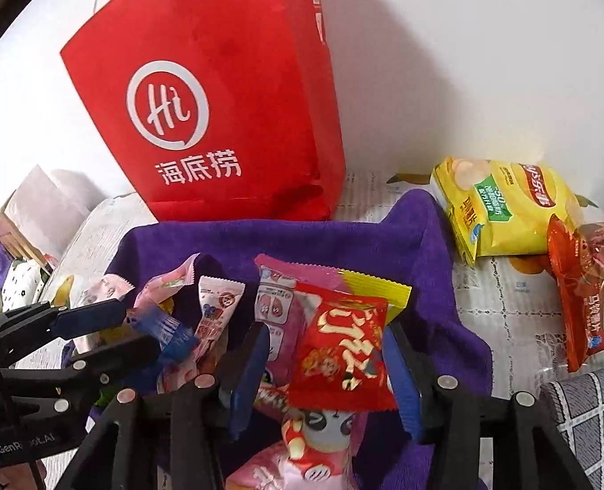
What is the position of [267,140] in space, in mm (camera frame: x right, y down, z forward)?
(-27, -78, 195)

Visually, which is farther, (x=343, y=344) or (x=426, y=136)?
(x=426, y=136)

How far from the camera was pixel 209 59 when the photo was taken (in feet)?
0.482

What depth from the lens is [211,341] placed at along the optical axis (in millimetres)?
183

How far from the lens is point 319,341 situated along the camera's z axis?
0.121 meters

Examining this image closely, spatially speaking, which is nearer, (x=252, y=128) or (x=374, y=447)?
(x=374, y=447)

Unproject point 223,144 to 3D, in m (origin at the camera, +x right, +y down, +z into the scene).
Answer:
(-0.063, -0.080, 0.203)

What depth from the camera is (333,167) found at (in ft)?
0.839

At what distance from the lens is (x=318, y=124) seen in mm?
196

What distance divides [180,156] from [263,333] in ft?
0.606

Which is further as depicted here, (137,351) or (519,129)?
(519,129)

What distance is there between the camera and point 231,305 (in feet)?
0.689

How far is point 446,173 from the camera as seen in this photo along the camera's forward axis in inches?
8.97

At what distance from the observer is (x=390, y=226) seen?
21.0cm

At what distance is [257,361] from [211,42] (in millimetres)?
186

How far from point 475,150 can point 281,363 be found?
1.009 feet

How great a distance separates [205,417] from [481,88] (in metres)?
0.341

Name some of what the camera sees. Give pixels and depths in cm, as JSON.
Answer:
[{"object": "red packet", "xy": [343, 352], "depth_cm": 11.6}, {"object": "pink packet", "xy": [316, 455], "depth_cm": 8.9}, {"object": "yellow chip bag", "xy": [503, 206], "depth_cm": 18.1}, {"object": "blue packet", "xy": [165, 330], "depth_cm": 16.0}]
